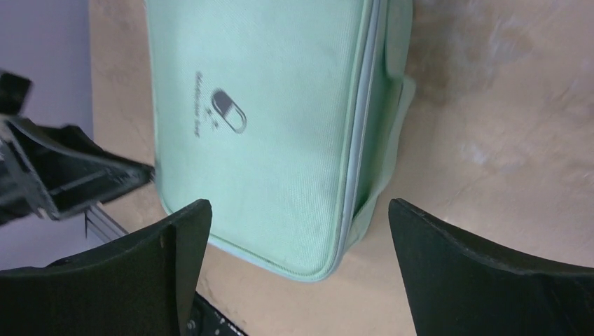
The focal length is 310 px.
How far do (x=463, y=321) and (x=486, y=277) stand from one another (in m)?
0.02

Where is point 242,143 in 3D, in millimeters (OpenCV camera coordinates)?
(-46, -23, 234)

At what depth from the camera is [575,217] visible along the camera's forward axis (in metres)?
0.21

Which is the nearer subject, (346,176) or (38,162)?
(346,176)

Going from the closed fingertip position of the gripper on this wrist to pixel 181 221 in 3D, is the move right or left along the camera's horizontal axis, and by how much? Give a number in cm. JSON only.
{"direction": "left", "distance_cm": 4.4}

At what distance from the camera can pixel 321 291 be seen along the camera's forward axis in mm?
351

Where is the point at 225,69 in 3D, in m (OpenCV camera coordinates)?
(-0.059, -0.078, 0.230)

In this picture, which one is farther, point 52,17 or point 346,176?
point 52,17

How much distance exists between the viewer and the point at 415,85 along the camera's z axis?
0.810 ft

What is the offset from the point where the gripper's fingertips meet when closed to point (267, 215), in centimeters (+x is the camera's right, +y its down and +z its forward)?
(-2.6, 1.8, 9.0)

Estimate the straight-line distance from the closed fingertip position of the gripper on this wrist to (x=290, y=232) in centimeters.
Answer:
8.8

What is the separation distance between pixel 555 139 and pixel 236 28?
0.24m

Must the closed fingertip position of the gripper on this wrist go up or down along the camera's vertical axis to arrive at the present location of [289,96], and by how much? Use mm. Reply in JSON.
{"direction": "up", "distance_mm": 67}

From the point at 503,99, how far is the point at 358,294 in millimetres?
228

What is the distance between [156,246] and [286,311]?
335mm

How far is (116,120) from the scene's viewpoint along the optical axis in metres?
0.52

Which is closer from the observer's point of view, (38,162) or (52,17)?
(38,162)

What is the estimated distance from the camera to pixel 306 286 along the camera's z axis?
14.24 inches

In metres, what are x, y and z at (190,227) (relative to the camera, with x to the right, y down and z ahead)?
(-0.045, 0.022, 0.122)

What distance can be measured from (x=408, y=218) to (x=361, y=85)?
0.09 meters

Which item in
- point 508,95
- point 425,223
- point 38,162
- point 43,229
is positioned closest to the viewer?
point 425,223

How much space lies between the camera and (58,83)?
20.52 inches

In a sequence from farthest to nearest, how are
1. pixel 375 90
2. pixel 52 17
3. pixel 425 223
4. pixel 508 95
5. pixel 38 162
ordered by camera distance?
1. pixel 52 17
2. pixel 38 162
3. pixel 508 95
4. pixel 375 90
5. pixel 425 223

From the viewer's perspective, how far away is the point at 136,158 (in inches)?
20.19

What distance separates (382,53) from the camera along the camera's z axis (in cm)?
18.8

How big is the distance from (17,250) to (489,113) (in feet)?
2.66

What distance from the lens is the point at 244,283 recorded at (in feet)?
1.40
